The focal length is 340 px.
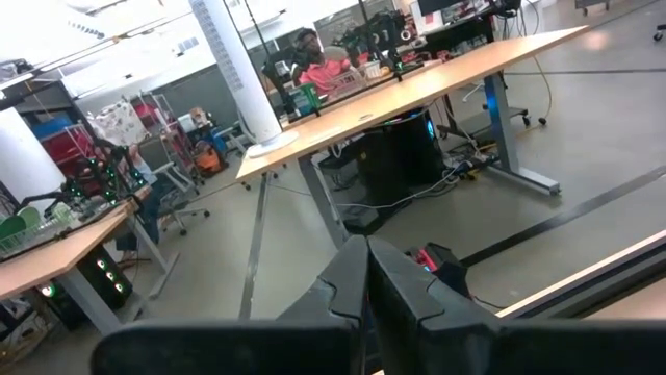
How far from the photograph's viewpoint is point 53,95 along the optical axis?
3545mm

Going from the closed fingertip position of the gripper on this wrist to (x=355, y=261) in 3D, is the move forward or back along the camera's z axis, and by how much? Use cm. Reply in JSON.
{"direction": "back", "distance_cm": 2.6}

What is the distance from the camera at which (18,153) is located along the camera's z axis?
3010 mm

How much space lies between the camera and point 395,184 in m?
2.266

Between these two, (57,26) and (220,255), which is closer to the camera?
(220,255)

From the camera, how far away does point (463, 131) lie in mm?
2786

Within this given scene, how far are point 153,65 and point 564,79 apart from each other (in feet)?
14.744

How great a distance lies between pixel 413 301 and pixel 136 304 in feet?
9.731

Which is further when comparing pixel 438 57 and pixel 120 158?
pixel 120 158

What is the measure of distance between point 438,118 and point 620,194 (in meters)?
1.639

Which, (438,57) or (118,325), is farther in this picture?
(438,57)

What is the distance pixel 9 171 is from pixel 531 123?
4.430 meters

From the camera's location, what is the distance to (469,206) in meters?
2.041

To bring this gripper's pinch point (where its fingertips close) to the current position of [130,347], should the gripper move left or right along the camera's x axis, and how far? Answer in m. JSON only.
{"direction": "left", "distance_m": 0.031}

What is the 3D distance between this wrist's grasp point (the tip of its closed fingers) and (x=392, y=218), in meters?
2.187

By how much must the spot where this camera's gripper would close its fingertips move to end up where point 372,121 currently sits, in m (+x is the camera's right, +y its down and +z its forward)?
(0.151, -0.331, 1.404)

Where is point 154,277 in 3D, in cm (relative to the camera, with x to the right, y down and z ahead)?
(-152.7, 72.7, 281.7)

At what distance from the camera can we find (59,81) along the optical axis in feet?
11.832

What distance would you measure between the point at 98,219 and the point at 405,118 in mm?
2280

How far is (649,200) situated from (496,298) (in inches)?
34.86

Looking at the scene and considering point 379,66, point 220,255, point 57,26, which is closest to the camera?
point 379,66

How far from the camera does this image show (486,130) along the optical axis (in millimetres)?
2582

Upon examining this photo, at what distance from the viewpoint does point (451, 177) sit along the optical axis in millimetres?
2372

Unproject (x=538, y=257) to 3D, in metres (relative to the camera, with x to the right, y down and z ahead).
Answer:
(0.896, 0.295, 1.481)

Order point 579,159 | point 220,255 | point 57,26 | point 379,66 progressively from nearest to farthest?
point 579,159 → point 379,66 → point 220,255 → point 57,26

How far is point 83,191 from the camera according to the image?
265.5 cm

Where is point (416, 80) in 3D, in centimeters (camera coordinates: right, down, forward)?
(47.4, -64.7, 197.5)
